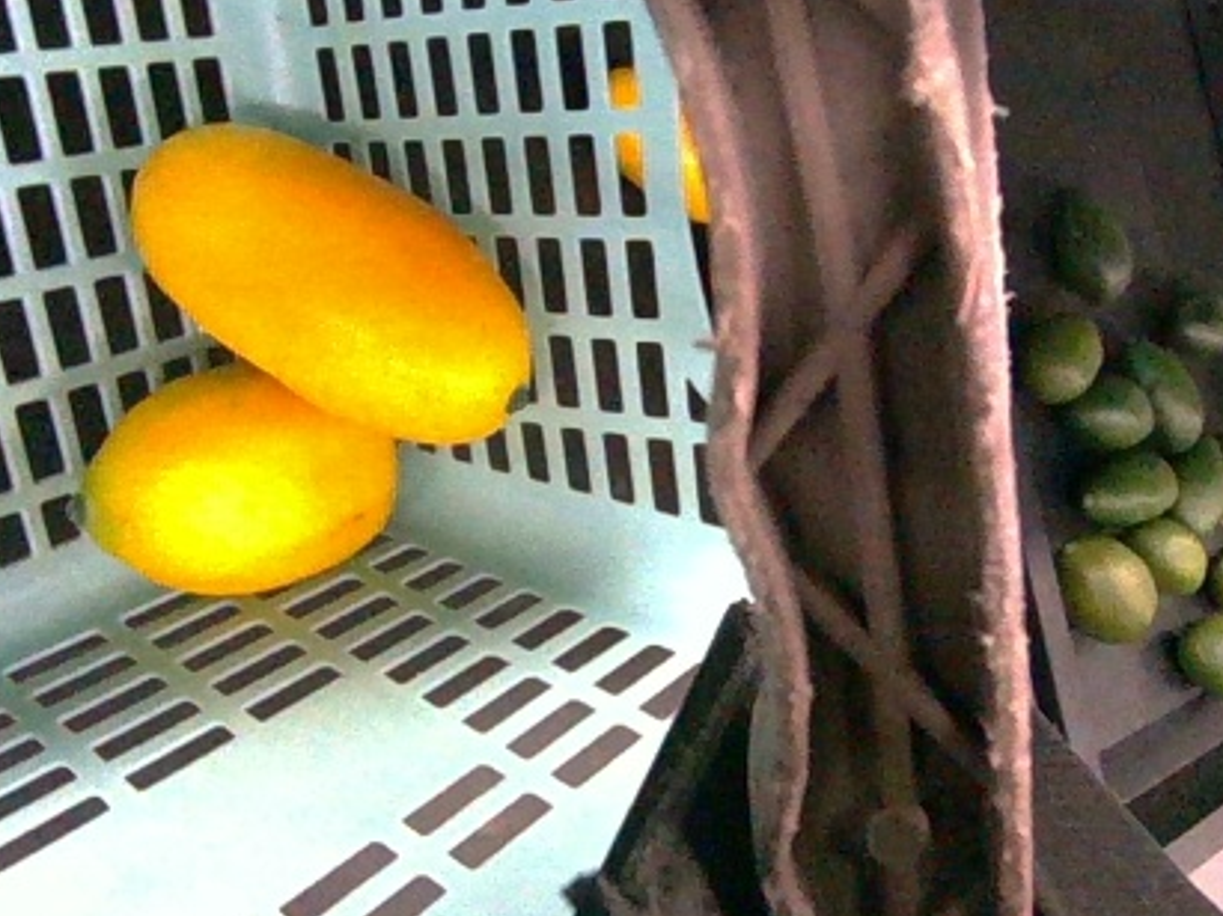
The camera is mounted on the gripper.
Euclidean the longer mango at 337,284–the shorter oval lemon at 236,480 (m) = 0.054
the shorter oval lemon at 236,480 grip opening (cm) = 6.8
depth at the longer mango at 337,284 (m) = 0.280
